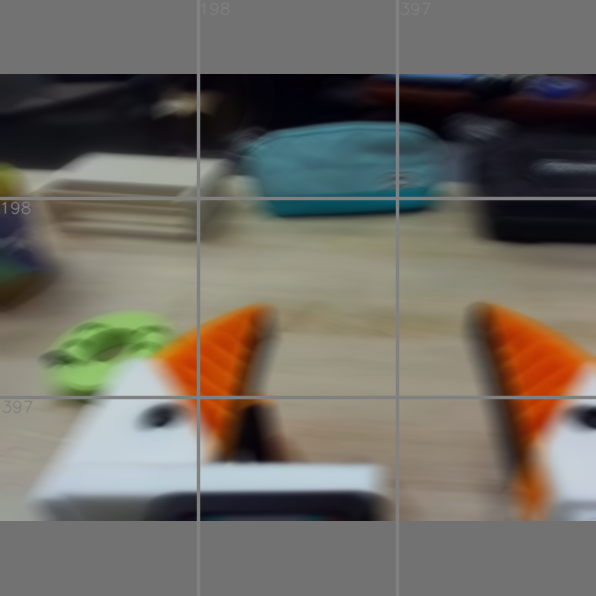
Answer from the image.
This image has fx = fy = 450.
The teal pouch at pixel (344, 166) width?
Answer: Probably around 0.106 m.
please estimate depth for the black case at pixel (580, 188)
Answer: The camera is 0.492 m from the black case at pixel (580, 188).
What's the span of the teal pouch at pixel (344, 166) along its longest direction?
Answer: 0.235 m or so.
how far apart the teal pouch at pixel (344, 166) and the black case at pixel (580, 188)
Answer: 0.266 m
